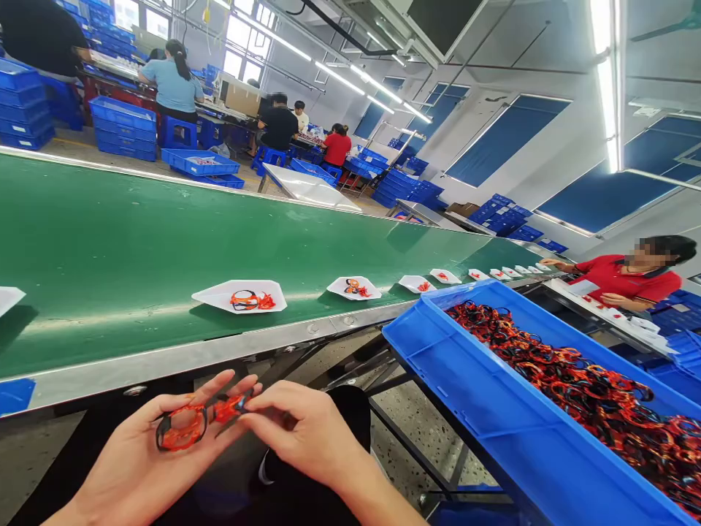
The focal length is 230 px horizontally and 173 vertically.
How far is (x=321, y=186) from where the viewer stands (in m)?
5.373

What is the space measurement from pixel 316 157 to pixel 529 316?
5373 mm

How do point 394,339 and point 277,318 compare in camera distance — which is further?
point 394,339

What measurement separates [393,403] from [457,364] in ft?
3.300

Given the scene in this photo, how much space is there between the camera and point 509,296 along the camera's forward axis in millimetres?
644

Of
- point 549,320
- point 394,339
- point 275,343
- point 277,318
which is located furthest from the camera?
point 549,320

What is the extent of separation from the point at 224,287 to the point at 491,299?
66.3 centimetres

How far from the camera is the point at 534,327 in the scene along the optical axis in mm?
616

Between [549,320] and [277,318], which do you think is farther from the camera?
[549,320]

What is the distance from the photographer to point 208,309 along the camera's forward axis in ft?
1.098

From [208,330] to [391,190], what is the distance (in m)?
4.849

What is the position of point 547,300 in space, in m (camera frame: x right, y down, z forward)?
(1.312, 0.335, 1.696)

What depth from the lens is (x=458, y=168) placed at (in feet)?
25.251

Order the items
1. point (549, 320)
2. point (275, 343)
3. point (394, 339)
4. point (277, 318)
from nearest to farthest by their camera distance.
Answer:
point (275, 343), point (277, 318), point (394, 339), point (549, 320)

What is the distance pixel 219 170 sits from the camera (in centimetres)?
220.3

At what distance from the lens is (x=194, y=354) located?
0.254 meters

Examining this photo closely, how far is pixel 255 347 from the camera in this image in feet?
0.986

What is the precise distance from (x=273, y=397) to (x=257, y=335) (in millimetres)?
122

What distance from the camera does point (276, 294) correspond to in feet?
1.251

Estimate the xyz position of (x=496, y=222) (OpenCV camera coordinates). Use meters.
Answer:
(3.791, -1.390, 6.493)

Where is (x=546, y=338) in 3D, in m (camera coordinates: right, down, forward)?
(0.469, 0.242, 0.605)

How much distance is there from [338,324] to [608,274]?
2225 mm
